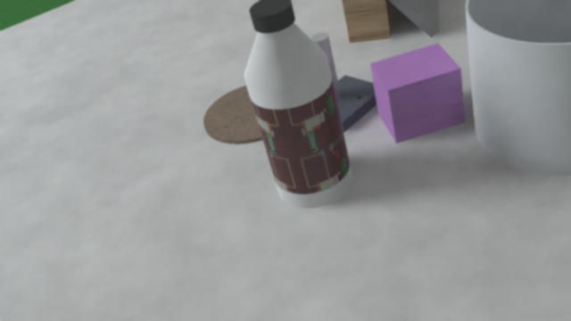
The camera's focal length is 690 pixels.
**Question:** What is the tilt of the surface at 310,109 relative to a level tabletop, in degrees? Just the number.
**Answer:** 90

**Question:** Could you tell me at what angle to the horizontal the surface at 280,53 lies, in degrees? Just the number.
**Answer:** 60

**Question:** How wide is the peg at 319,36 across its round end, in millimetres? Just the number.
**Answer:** 16

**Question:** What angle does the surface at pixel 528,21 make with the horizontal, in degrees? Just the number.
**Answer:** 90

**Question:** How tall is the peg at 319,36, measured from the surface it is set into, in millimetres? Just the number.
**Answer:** 64

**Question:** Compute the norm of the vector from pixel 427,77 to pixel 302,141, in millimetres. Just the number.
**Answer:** 127

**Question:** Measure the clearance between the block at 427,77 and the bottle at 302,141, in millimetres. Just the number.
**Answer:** 48

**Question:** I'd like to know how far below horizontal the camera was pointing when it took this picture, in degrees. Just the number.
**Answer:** 36

